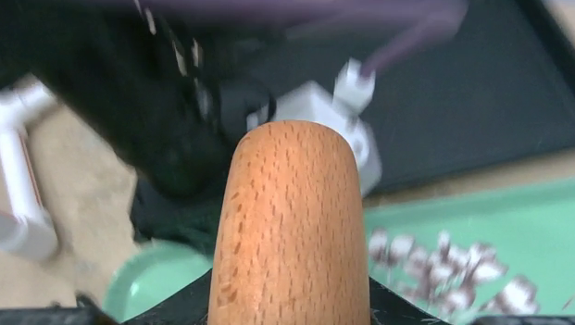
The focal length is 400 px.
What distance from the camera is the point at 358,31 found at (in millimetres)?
435

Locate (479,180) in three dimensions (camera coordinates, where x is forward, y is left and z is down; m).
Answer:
(0.323, -0.156, 0.014)

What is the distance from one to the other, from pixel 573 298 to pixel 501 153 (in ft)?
0.398

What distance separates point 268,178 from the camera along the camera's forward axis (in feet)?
0.284

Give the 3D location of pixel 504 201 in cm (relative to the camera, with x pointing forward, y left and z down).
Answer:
(29.9, -16.4, 2.9)

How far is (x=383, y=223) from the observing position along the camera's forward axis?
0.320m

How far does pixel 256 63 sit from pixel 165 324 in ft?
1.309

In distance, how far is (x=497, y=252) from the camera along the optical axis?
0.942 ft

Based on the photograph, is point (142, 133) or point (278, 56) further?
point (278, 56)

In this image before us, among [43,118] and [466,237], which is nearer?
[466,237]

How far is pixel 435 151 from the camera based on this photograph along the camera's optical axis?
1.127 ft

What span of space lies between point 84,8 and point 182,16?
0.042m

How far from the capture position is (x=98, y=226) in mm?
382

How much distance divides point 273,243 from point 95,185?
1.253 ft

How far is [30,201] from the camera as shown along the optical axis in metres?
0.376

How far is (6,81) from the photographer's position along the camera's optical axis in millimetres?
159

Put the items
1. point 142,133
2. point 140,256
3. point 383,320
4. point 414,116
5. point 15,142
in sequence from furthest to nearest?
point 15,142
point 414,116
point 140,256
point 142,133
point 383,320

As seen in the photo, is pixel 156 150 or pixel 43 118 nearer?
pixel 156 150

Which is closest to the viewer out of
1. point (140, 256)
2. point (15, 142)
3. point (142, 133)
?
point (142, 133)

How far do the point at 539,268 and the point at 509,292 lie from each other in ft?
0.091

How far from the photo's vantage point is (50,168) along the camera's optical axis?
435mm

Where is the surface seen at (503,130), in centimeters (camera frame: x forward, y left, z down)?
(34.0, -18.4, -2.8)

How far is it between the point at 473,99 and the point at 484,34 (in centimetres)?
8.1
